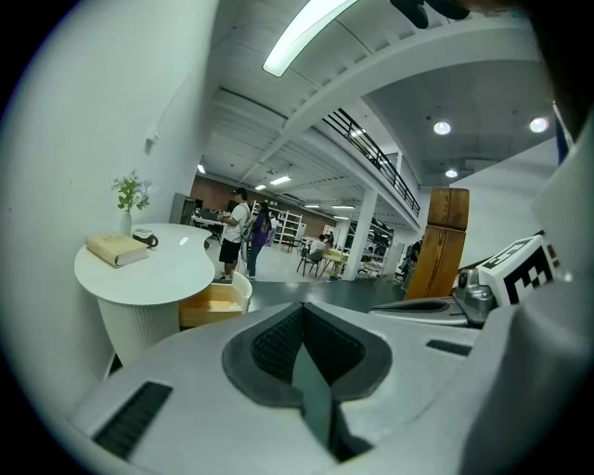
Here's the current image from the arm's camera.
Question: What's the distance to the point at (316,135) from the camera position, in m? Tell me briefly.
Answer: Close to 2.04 m.

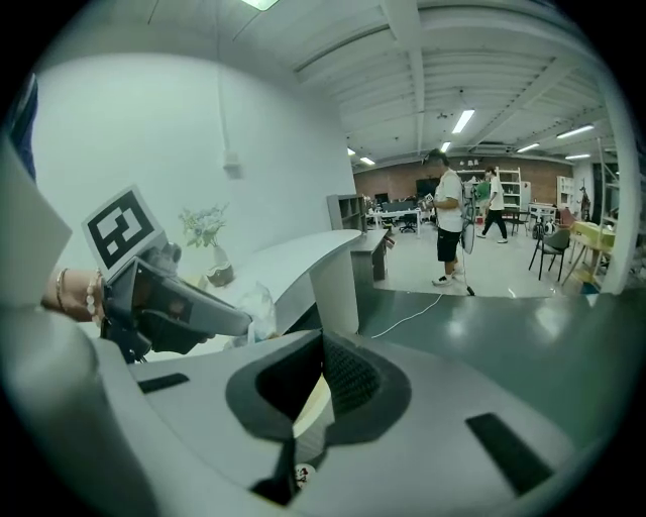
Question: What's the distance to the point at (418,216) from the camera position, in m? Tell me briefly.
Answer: Close to 3.58 m.

